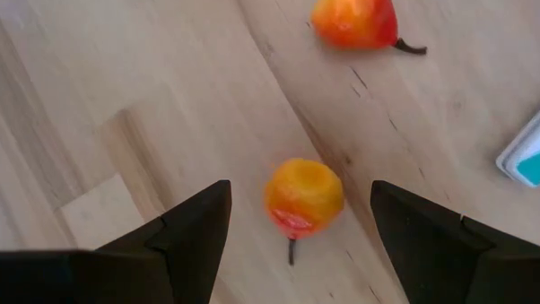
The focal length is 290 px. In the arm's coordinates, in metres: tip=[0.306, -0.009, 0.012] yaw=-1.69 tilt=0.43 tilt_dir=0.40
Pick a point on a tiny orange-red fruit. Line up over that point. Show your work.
Tiny orange-red fruit: at (303, 196)
Where the gripper would land: (303, 195)
Offset right in the picture ~ 0.001 m
Offset up in the picture ~ 0.000 m
Picture right, in the arm's axes = (cos(yaw), sin(yaw)) = (cos(-1.69), sin(-1.69)) = (-0.119, -0.993)
Picture up, in the arm's axes = (-sin(yaw), cos(yaw)) = (0.993, -0.119)
Move = offset right * picture right + offset up * picture up = 0.001 * (-0.119, -0.993) + 0.000 * (0.993, -0.119) = (0.000, -0.001) m
Target = tip + move = (0.306, -0.009) + (0.000, -0.001) = (0.306, -0.010) m
Length of the move = sqrt(0.000**2 + (-0.001)**2) = 0.001 m
Lined up to begin with (within 0.02 m)? 0.001 < 0.02, so yes
